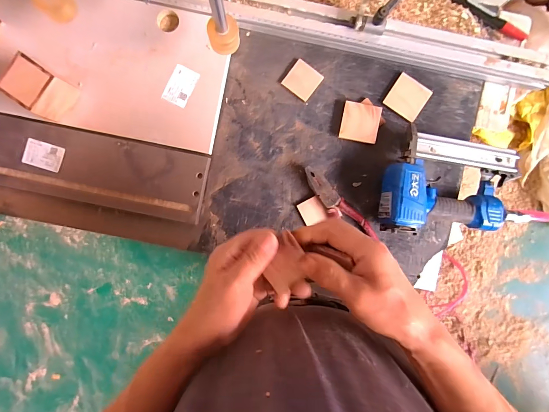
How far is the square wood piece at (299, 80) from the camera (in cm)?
49.6
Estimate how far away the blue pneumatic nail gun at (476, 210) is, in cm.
48.0
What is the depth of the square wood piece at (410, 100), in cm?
49.7
